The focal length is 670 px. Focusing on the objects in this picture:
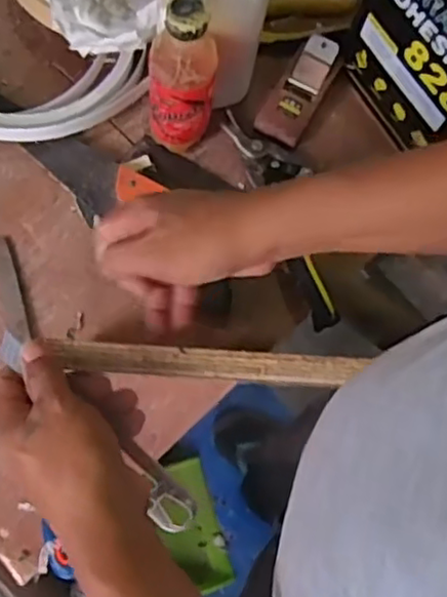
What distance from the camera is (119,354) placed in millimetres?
443

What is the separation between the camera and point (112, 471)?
14.83 inches

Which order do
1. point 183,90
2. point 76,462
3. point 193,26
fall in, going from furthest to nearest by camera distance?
point 183,90 > point 193,26 > point 76,462

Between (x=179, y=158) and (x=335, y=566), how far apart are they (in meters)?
0.44

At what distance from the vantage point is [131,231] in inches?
16.47

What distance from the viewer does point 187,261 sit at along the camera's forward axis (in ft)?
1.30

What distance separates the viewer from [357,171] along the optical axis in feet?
1.29

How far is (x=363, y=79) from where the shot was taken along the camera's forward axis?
0.66m

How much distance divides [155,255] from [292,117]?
305mm

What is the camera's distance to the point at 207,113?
588mm

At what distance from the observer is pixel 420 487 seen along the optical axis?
0.884ft

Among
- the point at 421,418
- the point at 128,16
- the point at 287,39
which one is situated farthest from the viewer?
the point at 287,39

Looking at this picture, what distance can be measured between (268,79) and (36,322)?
335mm

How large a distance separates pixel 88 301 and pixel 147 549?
0.967ft

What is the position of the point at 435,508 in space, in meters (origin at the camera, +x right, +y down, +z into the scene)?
(0.078, 0.078, 0.259)

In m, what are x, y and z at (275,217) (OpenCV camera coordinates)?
(0.029, -0.047, 0.392)

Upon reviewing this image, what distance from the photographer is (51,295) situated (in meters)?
0.60

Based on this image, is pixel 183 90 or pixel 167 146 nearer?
pixel 183 90

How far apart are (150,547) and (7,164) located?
16.25 inches

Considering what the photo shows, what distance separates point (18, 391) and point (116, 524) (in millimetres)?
121

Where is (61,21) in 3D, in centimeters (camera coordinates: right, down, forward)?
(-14.8, -25.1, 59.1)

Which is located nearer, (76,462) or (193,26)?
(76,462)
